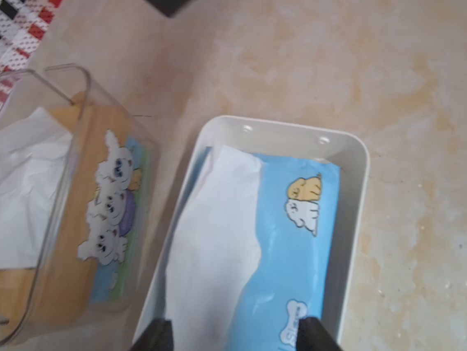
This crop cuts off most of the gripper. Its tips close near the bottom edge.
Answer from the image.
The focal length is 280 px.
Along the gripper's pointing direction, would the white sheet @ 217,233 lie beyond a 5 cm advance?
Yes.
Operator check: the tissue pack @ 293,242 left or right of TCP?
Right.
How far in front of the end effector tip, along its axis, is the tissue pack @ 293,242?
7.6 cm.
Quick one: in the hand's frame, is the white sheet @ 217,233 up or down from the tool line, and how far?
Down by 2.2 cm.
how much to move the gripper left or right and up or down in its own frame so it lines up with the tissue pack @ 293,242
Right by 3.9 cm; down by 2.4 cm.
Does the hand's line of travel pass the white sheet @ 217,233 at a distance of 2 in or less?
Yes.
